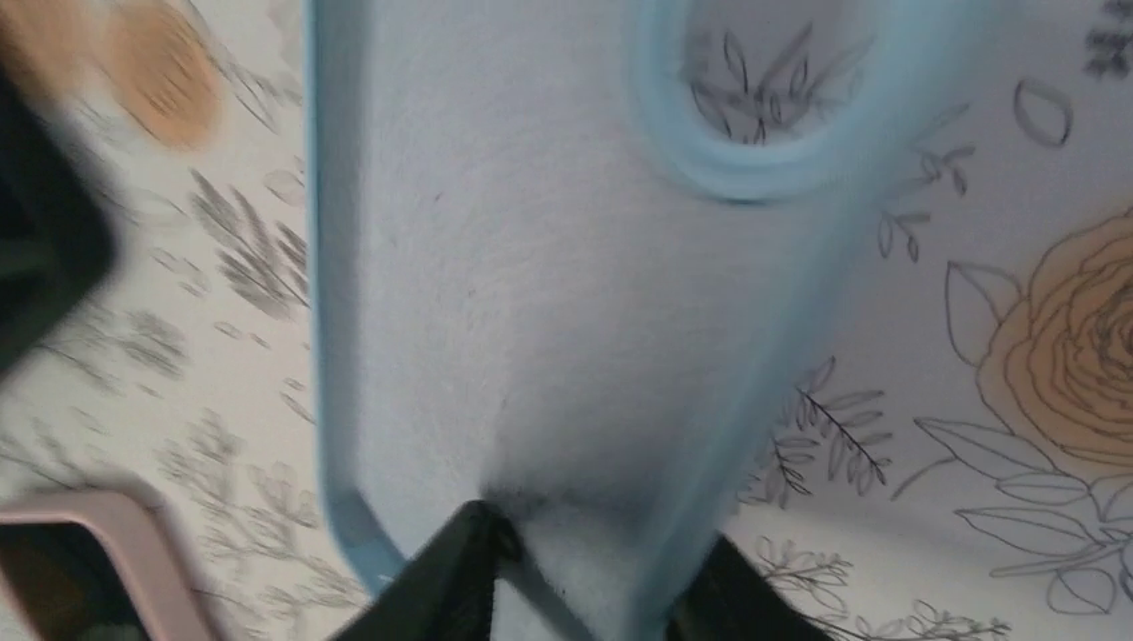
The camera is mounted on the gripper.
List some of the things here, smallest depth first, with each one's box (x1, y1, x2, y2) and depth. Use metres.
- black container: [0, 75, 115, 381]; 0.126 m
- pink container: [0, 491, 219, 641]; 0.179 m

